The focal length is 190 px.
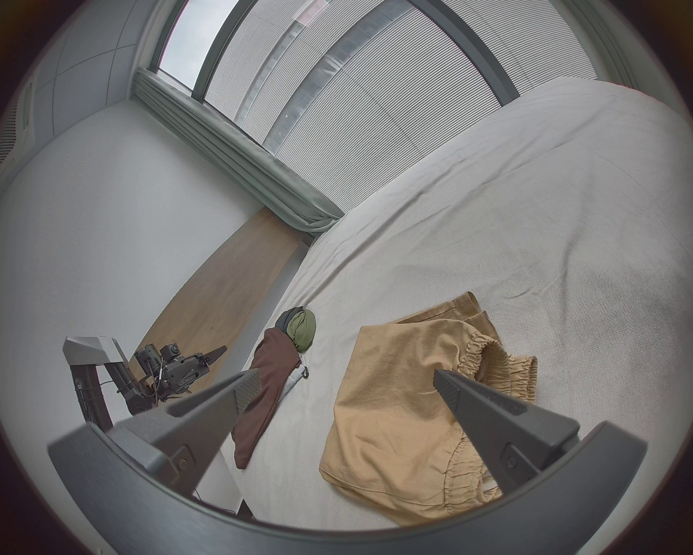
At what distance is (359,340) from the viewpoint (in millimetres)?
315

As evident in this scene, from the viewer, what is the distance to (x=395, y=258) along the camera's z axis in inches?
17.64

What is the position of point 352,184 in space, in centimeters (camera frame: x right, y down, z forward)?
(4.5, -63.5, 119.1)

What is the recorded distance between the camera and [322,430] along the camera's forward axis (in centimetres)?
27.1

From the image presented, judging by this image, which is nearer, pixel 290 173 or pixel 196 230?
pixel 196 230

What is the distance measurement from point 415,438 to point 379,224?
0.628 meters

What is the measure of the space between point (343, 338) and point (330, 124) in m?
1.198

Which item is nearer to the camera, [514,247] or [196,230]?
[514,247]

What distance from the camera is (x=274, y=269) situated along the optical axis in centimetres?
117.5

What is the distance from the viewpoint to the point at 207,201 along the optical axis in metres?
1.038

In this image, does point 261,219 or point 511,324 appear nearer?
point 511,324

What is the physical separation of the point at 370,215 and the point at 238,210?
95.5 cm

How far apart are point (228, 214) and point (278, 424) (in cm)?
126.1

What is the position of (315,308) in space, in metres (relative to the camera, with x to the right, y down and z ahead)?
(-0.104, 0.101, 0.624)

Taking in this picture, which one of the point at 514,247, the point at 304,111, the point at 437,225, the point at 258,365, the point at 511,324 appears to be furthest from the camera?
the point at 304,111

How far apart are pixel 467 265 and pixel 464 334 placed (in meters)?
0.143

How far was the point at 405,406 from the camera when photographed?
195mm

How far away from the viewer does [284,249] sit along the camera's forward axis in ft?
4.200

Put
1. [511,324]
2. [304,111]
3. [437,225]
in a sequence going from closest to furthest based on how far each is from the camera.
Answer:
[511,324] < [437,225] < [304,111]

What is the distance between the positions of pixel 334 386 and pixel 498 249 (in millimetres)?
371

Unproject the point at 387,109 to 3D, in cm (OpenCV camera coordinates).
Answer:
(23.6, -94.6, 81.6)

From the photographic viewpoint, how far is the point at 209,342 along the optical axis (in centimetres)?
76.8

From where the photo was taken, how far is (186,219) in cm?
90.7
